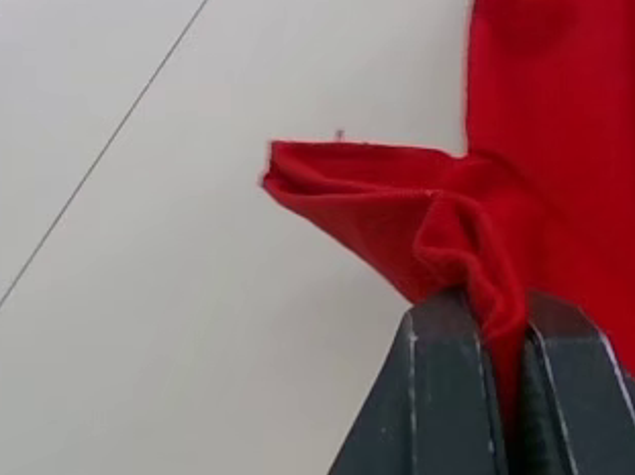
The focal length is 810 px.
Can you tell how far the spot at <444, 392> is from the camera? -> about 2.6 inches
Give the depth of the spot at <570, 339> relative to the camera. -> about 2.8 inches
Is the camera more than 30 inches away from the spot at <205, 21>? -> no
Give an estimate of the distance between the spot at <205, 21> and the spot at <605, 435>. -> about 14.7 inches
